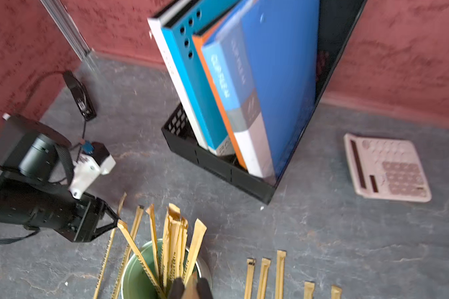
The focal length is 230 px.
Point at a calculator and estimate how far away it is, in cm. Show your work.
Position in the image: (385, 167)
Edges: (385, 199), (389, 138)
Span in pixels = √((389 − 385)² + (199 − 138)²) = 61 px
Actual span ≈ 12.4 cm
Depth = focal length × actual span ÷ span in pixels = 230 × 12.4 ÷ 61 = 46.8 cm
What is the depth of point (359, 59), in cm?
44.9
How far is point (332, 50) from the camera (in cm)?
40.4
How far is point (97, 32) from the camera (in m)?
0.701
